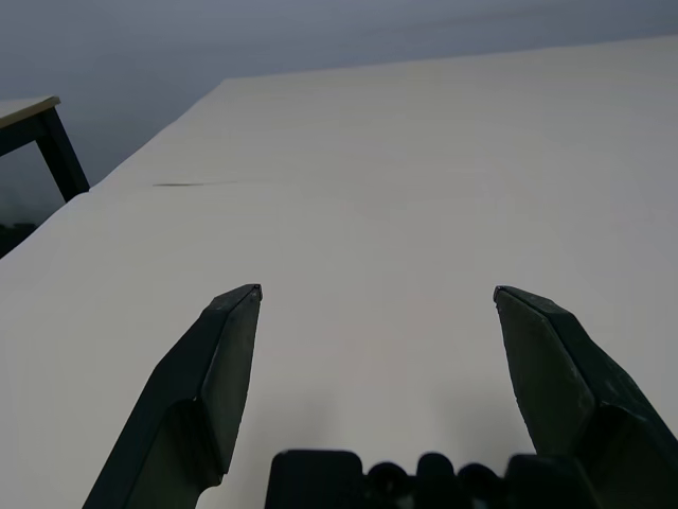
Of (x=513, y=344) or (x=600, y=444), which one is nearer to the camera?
(x=600, y=444)

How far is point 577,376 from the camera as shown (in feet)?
0.249

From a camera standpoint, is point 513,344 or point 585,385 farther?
point 513,344

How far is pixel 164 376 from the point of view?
0.071 meters

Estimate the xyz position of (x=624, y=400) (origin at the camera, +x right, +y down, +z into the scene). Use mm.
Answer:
(48, 24, 70)

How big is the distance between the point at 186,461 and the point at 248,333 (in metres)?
0.035

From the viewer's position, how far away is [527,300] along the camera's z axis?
0.101 meters

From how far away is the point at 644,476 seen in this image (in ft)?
0.215

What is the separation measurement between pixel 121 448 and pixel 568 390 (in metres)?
0.078

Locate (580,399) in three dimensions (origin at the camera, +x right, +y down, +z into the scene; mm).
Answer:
(44, 26, 75)

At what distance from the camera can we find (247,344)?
0.326 ft

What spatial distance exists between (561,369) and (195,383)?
6.9 centimetres

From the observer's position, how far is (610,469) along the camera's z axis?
0.238ft

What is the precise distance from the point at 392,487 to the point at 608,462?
41 mm

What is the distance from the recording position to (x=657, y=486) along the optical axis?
6.3cm

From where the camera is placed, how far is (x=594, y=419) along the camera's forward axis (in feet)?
0.234
